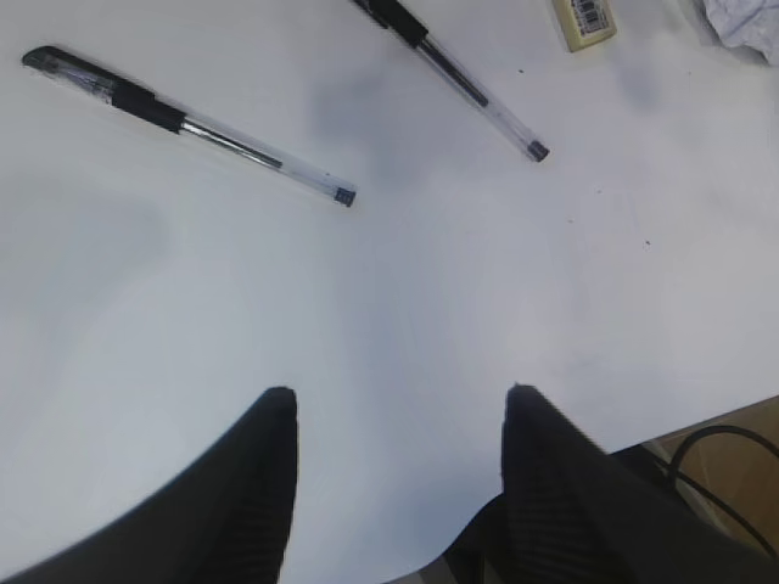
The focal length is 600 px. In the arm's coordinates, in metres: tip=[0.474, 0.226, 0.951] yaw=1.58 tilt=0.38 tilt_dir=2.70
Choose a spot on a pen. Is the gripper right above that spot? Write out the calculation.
Pen: pixel (52, 61)
Where the gripper would land: (335, 327)
Offset right in the picture ≈ -0.121 m
Offset up in the picture ≈ 0.116 m
Picture right, in the arm's axes = (cos(yaw), sin(yaw)) = (cos(1.58), sin(1.58)) = (-0.009, 1.000)
Picture up, in the arm's axes = (-sin(yaw), cos(yaw)) = (-1.000, -0.009)
Move = offset right × picture right + offset up × picture up = -0.121 × (-0.009, 1.000) + 0.116 × (-1.000, -0.009) = (-0.115, -0.122) m
New position = tip + move = (0.474, 0.226) + (-0.115, -0.122) = (0.359, 0.104) m
Length of the move = √((-0.115)² + (-0.122)²) = 0.168 m
Lined up (within 0.02 m)? 0.168 ≥ 0.02, so no
